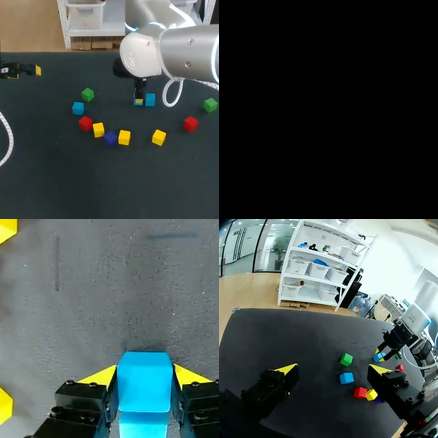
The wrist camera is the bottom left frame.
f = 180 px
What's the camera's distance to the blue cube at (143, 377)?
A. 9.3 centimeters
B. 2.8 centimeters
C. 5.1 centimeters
A. 9.3 centimeters
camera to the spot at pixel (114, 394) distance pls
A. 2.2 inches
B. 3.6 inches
B. 3.6 inches
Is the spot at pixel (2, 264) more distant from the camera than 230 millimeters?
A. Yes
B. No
B. No
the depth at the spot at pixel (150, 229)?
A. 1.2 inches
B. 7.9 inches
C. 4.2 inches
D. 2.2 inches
C. 4.2 inches
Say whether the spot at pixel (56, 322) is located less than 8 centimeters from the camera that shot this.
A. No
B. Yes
A. No
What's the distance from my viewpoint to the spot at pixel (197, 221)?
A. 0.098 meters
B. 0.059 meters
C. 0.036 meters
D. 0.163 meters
A. 0.098 meters
